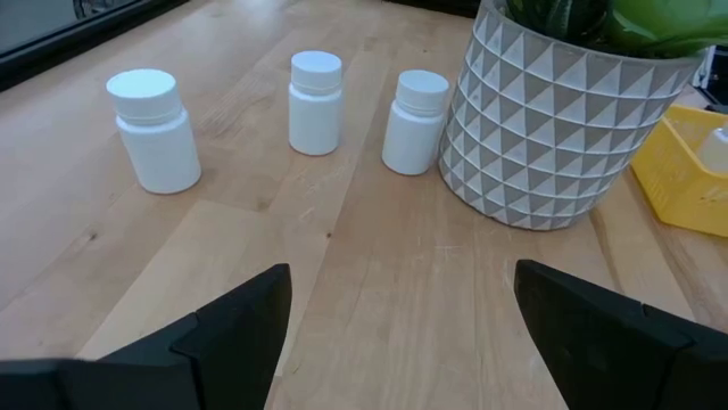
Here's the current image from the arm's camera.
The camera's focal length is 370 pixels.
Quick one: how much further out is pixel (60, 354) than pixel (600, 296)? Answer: 8.9 centimetres
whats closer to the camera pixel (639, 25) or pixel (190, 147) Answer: Pixel (639, 25)
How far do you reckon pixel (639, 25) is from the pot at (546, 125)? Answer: 6.1 centimetres
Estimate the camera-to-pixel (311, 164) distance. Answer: 28.8 centimetres
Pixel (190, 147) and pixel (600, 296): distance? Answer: 23.7 centimetres
